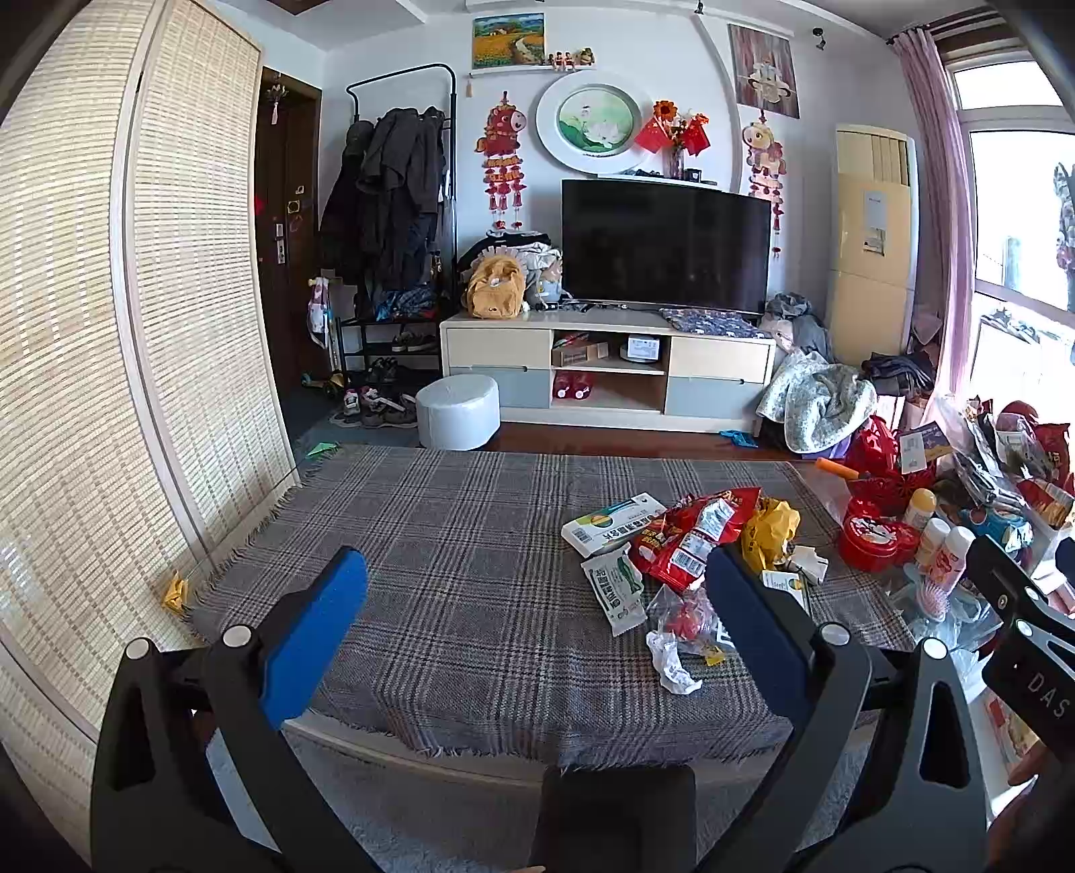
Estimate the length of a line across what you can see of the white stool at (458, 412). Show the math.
Physical size ≈ 32.3 cm
Endpoints: (417, 415), (498, 410)
Size in pixels = √((498 - 417)² + (415 - 410)²) = 81 px
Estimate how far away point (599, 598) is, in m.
0.454
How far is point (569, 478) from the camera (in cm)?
72.5
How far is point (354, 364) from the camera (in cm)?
228.5
